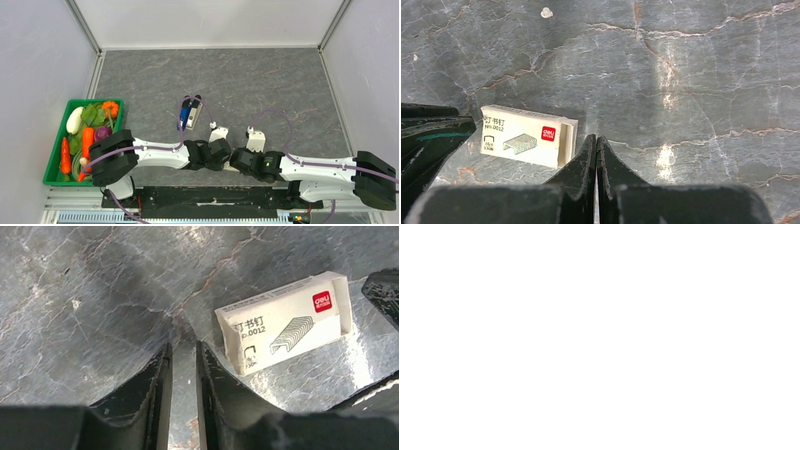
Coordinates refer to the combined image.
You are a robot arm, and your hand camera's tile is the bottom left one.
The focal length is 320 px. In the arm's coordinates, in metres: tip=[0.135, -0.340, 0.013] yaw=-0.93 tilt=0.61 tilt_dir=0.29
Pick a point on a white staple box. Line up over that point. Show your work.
White staple box: pixel (284, 322)
Going straight down, the gripper lands at: (180, 348)
Gap right in the image ≈ 0.044 m
Gap up in the image ≈ 0.016 m
Image right, in the arm's axes = (cos(yaw), sin(yaw)) = (cos(-0.93), sin(-0.93)) = (0.598, -0.802)
Image up, in the arm's axes = (-sin(yaw), cos(yaw)) = (0.802, 0.598)
Move = gap right × image right + gap up × image up = 0.044 × (0.598, -0.802) + 0.016 × (0.802, 0.598) = (0.039, -0.026) m
Goal = tip + move = (0.135, -0.340) + (0.039, -0.026) = (0.174, -0.366) m
Distance to move = √(0.039² + (-0.026)²) = 0.047 m
Lined up to begin with (within 0.02 m)? 0.047 ≥ 0.02, so no
